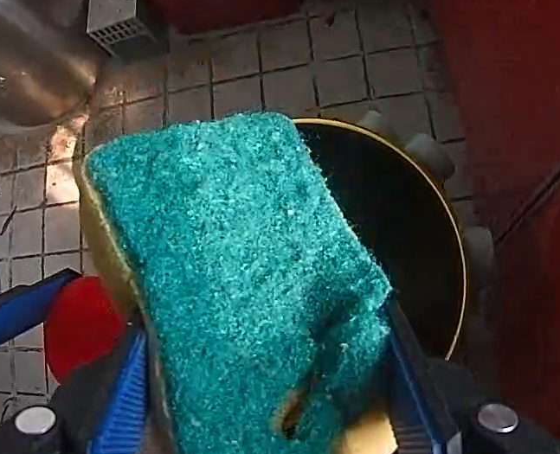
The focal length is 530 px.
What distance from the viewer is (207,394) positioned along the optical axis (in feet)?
0.332

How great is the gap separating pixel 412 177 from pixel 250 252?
11.71 inches

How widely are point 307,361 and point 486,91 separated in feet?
1.648

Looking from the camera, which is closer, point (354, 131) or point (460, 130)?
point (354, 131)

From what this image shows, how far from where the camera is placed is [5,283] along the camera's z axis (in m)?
1.058

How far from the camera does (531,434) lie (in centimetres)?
7.1

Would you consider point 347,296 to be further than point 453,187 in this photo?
No

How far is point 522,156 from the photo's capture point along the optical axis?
0.425 m

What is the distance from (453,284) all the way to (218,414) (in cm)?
30.9

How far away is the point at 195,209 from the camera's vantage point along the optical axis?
0.118 metres

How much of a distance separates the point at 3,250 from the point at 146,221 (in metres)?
1.126

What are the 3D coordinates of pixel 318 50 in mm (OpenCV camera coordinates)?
(74, -334, 969)

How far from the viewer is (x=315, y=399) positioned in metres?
0.105

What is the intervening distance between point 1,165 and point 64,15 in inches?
16.44

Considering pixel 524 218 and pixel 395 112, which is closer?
pixel 524 218

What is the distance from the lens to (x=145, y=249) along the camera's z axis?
11.2 cm

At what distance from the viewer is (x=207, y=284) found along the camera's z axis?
0.360ft

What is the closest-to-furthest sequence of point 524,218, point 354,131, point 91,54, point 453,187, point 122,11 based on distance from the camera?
point 354,131
point 524,218
point 453,187
point 122,11
point 91,54

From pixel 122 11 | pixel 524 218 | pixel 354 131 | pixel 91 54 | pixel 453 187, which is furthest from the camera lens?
pixel 91 54

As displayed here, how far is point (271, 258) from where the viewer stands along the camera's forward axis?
0.379 feet

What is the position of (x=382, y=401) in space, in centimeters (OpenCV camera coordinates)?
(2.2, 3.7, 10.7)

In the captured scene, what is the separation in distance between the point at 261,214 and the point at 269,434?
1.92 inches

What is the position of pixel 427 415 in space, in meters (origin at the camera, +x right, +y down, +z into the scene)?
(0.024, 0.031, 0.080)
